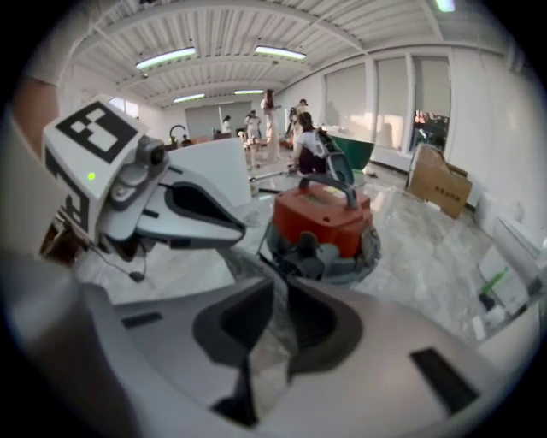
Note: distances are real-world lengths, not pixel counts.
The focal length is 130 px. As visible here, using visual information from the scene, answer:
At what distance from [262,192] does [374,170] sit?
2.230 meters

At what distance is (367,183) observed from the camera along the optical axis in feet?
4.914

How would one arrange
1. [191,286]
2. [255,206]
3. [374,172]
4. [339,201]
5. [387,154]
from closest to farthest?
[339,201] → [191,286] → [255,206] → [374,172] → [387,154]

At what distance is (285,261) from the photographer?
19.3 cm

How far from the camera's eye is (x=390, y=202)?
109.0 cm

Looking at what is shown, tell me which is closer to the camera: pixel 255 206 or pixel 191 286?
pixel 191 286

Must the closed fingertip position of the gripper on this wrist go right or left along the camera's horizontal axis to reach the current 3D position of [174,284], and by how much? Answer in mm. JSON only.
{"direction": "left", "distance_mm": 528}

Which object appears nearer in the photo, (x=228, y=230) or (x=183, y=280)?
(x=228, y=230)

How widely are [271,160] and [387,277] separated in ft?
9.669

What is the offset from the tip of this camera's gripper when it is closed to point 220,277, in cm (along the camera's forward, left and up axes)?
(46.3, 27.3, -25.9)

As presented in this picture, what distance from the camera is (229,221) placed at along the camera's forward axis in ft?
0.476

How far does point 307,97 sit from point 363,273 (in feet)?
18.127

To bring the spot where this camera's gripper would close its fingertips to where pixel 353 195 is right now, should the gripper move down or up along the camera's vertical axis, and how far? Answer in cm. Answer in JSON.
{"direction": "up", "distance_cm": 8.9}

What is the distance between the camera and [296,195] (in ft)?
0.905

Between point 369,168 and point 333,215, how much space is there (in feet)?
9.056

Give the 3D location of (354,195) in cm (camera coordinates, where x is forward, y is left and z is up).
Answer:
(22.0, -14.4, 3.6)

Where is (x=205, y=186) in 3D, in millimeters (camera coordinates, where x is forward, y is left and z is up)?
(135, 83, 32)

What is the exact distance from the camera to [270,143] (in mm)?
2575

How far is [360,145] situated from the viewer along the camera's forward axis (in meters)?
1.654

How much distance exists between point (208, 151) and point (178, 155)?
0.741ft

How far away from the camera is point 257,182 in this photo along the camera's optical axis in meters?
1.626

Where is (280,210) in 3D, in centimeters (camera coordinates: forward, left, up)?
(25.2, -0.6, 0.9)

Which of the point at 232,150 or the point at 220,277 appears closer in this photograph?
the point at 220,277

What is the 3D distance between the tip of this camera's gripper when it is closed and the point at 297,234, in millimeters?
127

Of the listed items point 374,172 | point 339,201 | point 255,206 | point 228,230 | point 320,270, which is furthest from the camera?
point 374,172

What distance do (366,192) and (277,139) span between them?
2129mm

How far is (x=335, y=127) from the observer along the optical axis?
3.083 metres
